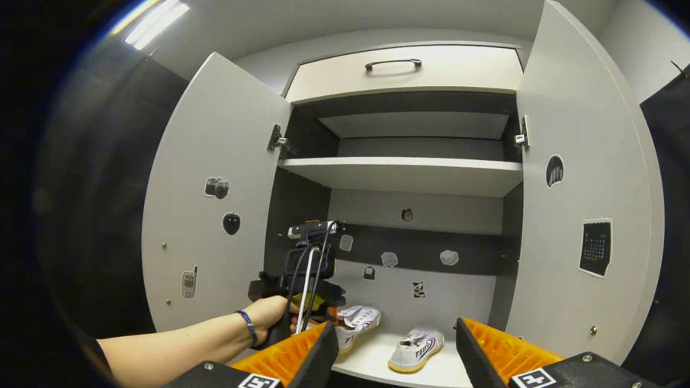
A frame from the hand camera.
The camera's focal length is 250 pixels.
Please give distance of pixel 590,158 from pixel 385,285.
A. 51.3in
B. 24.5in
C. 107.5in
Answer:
B
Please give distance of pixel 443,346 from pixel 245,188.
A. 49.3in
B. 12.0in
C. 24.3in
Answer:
C
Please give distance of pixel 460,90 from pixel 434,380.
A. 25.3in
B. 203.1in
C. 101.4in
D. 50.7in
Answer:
A
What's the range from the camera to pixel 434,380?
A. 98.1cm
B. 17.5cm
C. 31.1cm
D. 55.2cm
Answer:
C
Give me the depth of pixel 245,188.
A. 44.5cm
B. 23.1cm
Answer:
A
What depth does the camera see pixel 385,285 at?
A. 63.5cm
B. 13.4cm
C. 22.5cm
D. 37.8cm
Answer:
A
